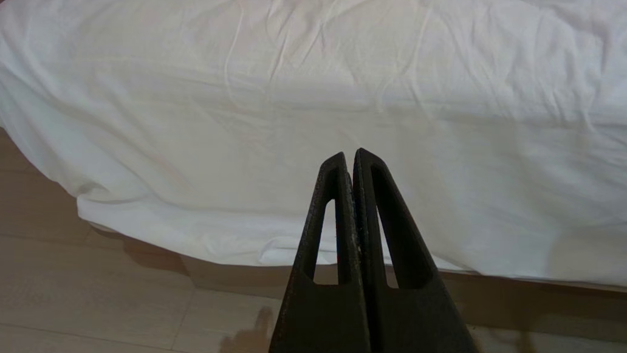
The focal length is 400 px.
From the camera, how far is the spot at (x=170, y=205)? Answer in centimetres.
About 53.8 cm
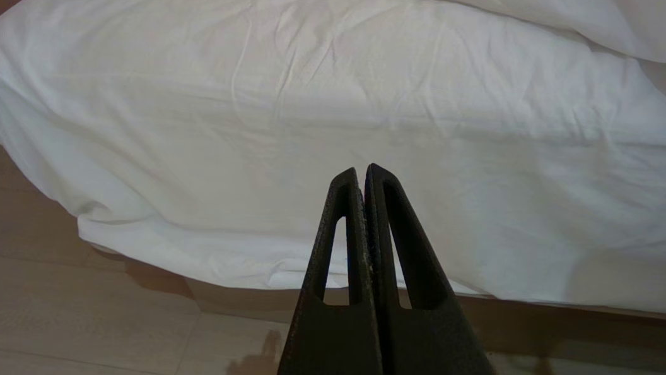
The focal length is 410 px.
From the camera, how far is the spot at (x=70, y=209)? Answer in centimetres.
About 56.6 cm
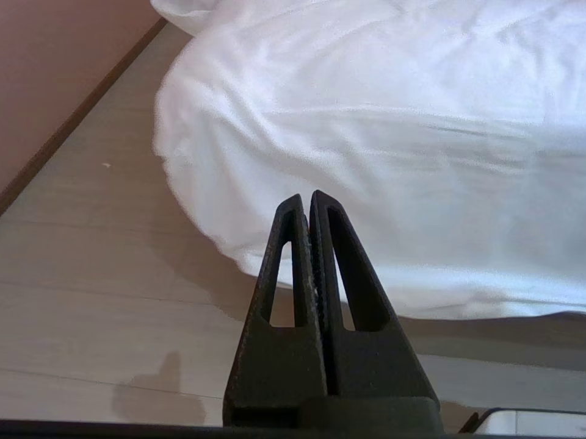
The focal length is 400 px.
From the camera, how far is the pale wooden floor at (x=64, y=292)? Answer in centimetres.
About 88.7 cm
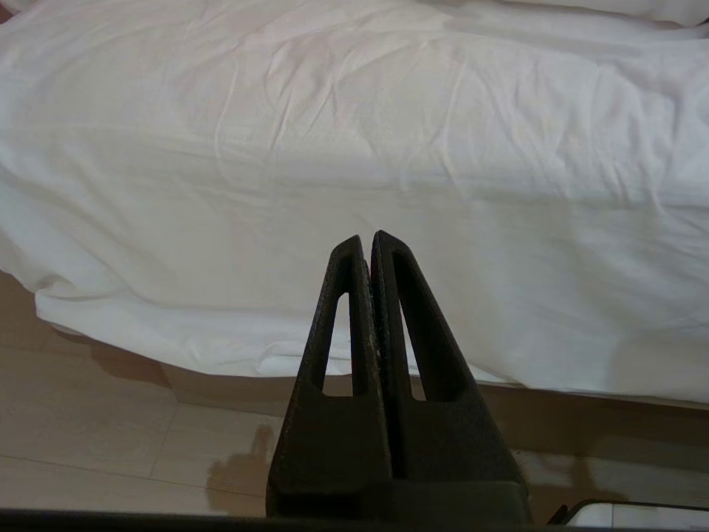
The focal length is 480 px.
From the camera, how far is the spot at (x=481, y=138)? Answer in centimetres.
About 37.8 cm
